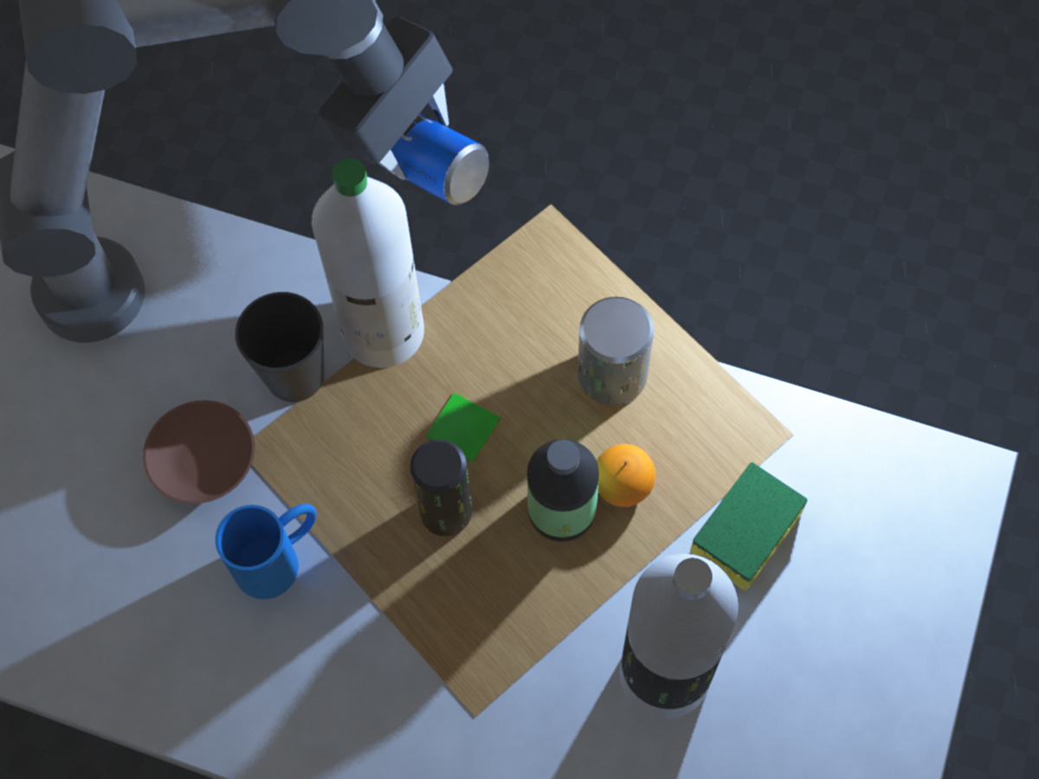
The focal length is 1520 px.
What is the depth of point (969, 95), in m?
2.486
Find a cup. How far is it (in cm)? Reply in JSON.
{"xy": [283, 344], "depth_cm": 160.7}
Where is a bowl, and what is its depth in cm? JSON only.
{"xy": [198, 452], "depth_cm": 157.3}
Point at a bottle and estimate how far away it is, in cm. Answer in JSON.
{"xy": [562, 490], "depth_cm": 142.9}
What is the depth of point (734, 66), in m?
2.518
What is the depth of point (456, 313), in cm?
164.0
